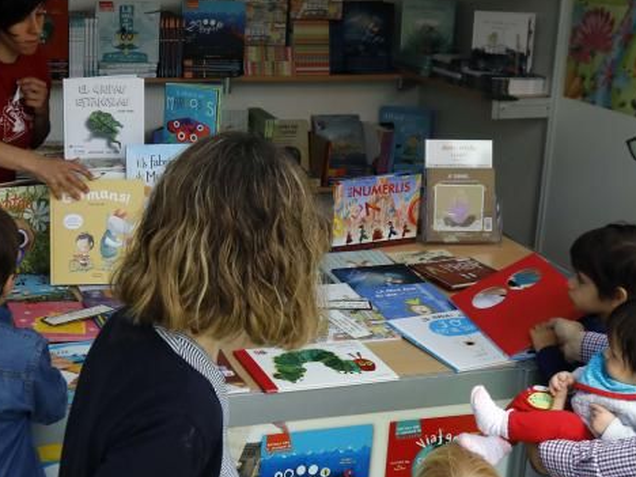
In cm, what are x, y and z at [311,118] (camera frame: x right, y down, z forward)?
(-3, -59, 534)

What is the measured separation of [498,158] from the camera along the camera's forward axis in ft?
16.3

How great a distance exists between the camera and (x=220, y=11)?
16.5 ft

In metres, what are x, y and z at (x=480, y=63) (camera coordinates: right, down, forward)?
(0.68, -0.74, 4.68)

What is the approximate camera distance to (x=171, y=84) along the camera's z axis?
2.73 metres

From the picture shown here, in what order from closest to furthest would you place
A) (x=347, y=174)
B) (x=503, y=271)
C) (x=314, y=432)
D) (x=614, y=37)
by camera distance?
(x=314, y=432) < (x=503, y=271) < (x=614, y=37) < (x=347, y=174)

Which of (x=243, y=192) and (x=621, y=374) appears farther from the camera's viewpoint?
(x=621, y=374)

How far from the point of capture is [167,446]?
1089 millimetres

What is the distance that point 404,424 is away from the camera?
2.44 meters

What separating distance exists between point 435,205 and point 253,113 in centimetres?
200

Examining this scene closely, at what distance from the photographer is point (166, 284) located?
3.87ft

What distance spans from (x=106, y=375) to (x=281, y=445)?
1201 mm

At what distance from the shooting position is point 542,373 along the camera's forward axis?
8.03ft

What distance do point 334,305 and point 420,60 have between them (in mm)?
2679

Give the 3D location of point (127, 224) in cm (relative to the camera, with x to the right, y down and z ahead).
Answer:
(-48, -3, 264)

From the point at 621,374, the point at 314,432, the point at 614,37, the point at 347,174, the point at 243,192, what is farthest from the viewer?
the point at 347,174

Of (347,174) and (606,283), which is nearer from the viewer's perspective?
(606,283)

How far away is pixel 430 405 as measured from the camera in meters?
2.44

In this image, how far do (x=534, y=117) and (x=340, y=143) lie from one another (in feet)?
3.53

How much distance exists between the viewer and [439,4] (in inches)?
208

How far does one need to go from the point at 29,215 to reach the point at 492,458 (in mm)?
1290

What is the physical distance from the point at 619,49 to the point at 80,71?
2302mm

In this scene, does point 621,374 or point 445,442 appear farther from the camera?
point 445,442
